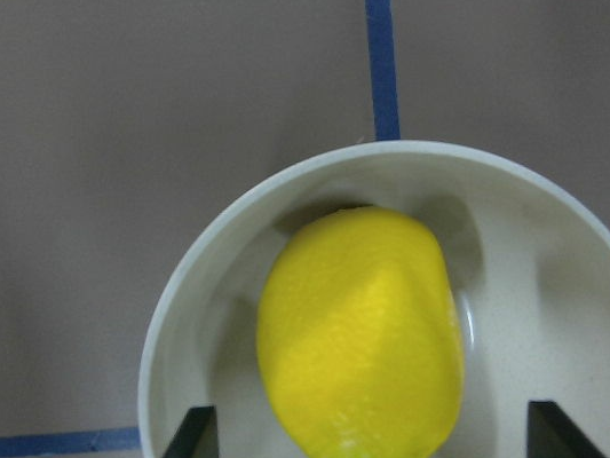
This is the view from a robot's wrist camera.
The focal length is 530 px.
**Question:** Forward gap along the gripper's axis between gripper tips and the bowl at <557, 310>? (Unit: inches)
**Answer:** Approximately 1.6 in.

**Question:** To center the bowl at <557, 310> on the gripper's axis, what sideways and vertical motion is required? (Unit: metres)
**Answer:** Move the gripper 0.073 m right and 0.021 m up.

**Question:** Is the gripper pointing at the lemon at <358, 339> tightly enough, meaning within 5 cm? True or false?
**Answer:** True.

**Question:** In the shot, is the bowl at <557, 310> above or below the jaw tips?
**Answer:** In the shot, the bowl at <557, 310> is above the jaw tips.

